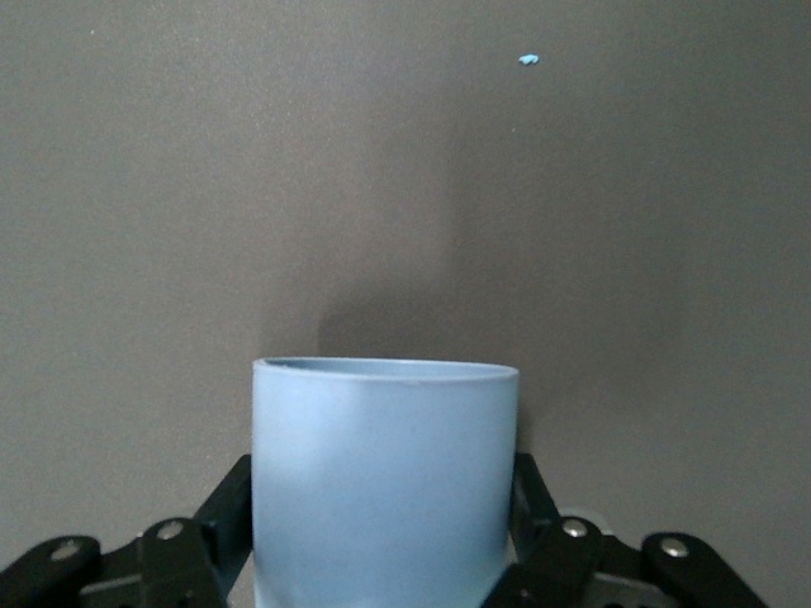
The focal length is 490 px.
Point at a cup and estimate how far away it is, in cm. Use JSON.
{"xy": [382, 480], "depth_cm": 10.4}
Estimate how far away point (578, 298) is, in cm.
18.8
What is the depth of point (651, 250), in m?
0.190
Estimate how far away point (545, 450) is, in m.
0.184
